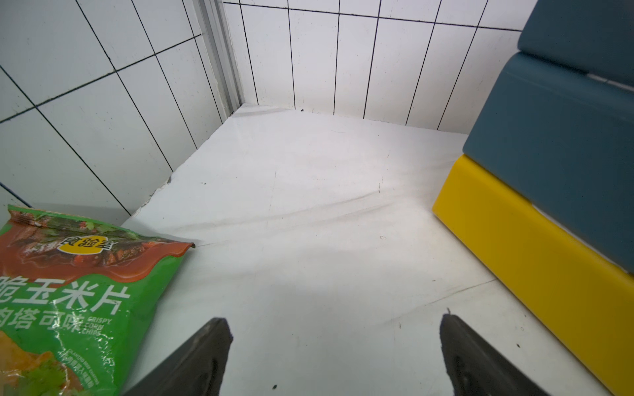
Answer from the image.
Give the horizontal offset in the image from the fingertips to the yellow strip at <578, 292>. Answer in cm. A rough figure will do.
17 centimeters to the right
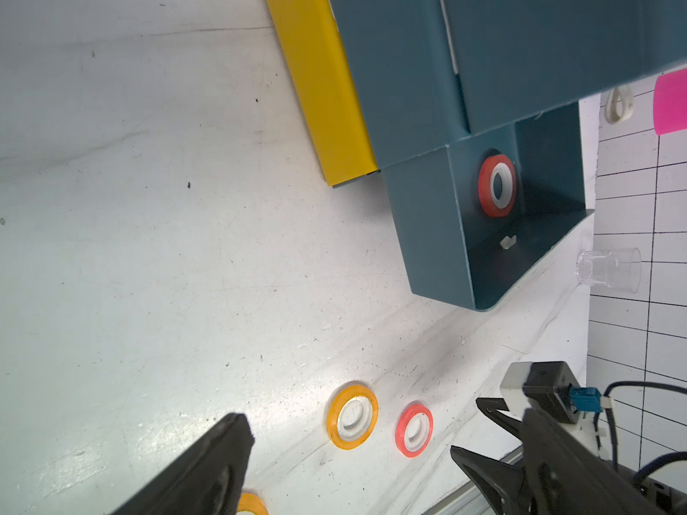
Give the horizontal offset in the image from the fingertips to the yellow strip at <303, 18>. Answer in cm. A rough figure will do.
5 centimeters to the left
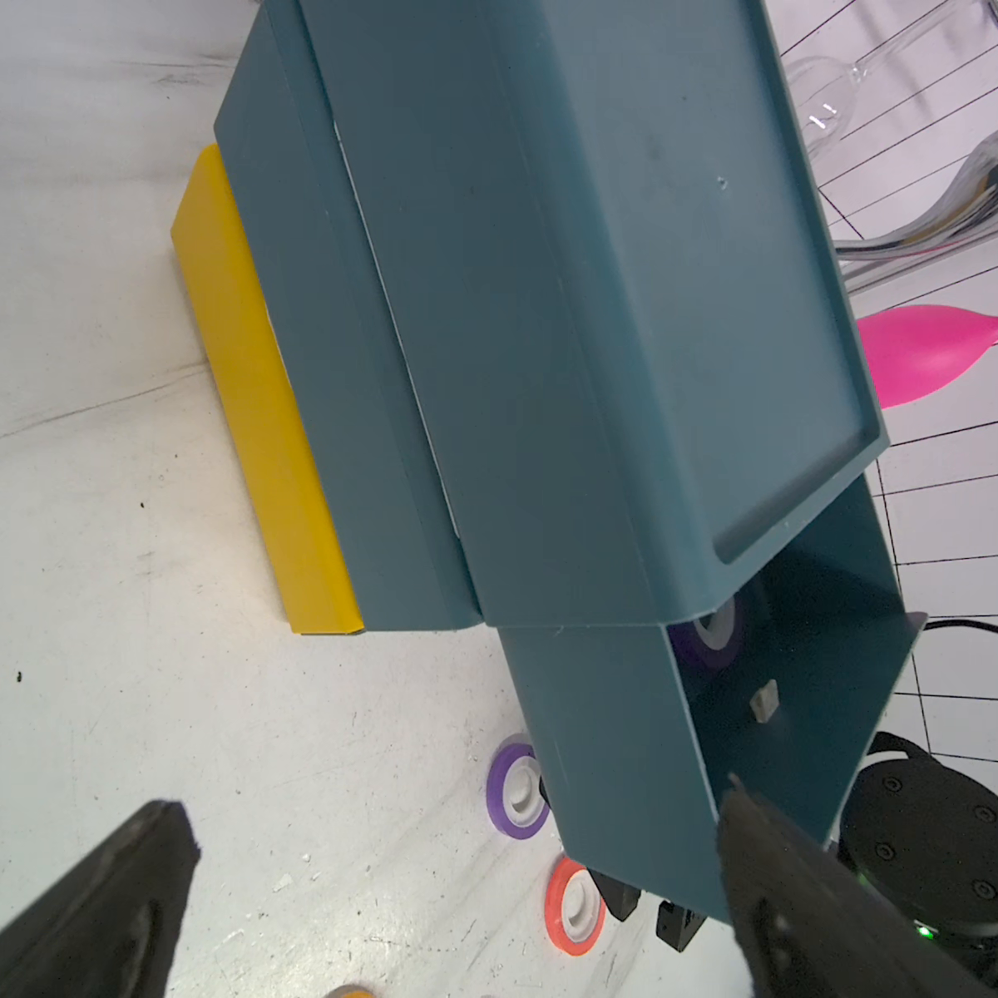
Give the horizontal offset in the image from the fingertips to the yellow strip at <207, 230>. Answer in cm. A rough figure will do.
10 centimeters to the left
